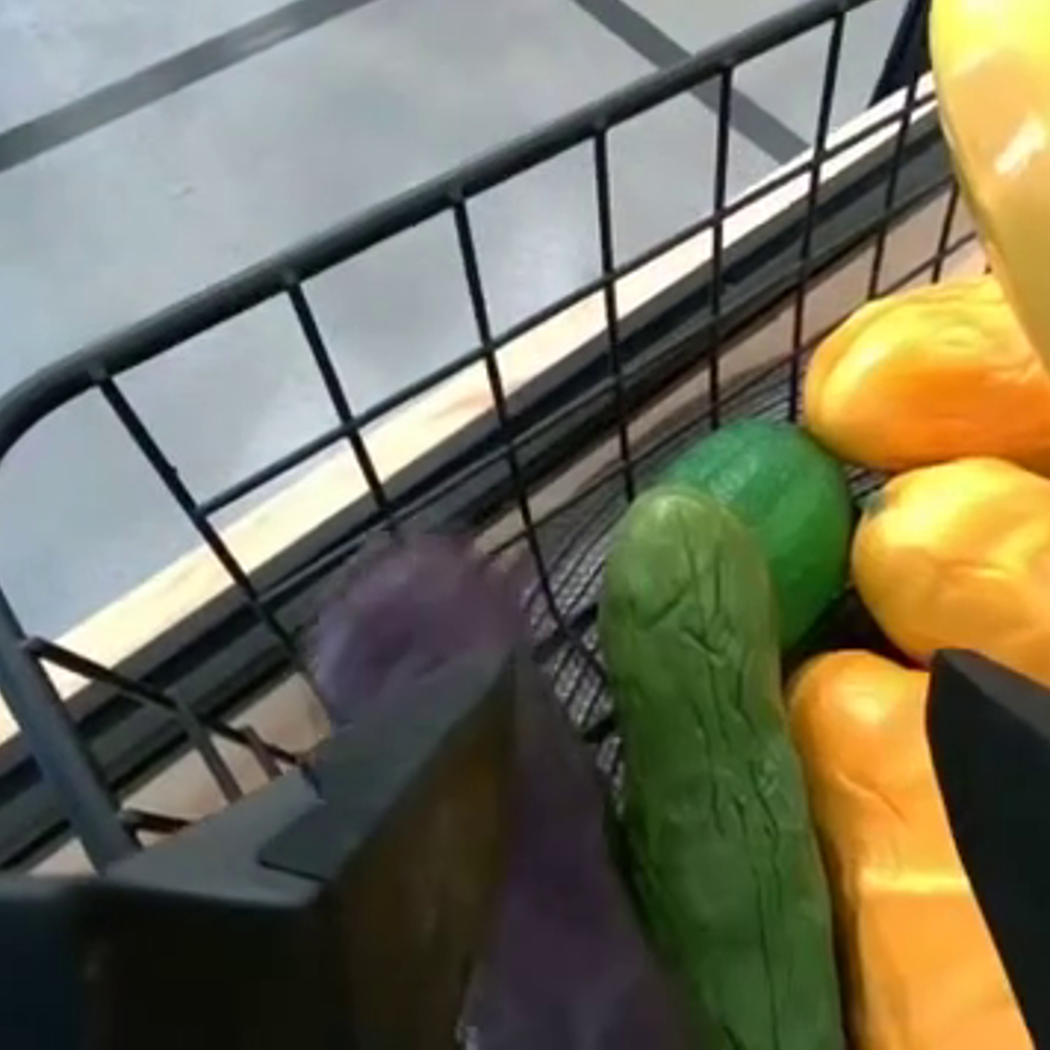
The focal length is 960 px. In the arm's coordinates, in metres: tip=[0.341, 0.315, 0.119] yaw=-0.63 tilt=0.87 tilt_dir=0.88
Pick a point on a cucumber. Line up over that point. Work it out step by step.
Cucumber: pixel (709, 738)
Going straight down, the gripper lands at: (685, 827)
Gap right in the picture ≈ 0.004 m
Gap up in the picture ≈ 0.014 m
Picture right, in the arm's axes = (cos(yaw), sin(yaw)) = (cos(-0.63), sin(-0.63)) = (0.808, -0.589)
Picture up, in the arm's axes = (-sin(yaw), cos(yaw)) = (0.589, 0.808)
Move = gap right * picture right + gap up * picture up = 0.004 * (0.808, -0.589) + 0.014 * (0.589, 0.808) = (0.011, 0.009) m
Goal = tip + move = (0.341, 0.315) + (0.011, 0.009) = (0.352, 0.324) m
Length of the move = sqrt(0.011^2 + 0.009^2) = 0.014 m
Lined up before the move (within 0.02 m)? 0.014 < 0.02, so yes
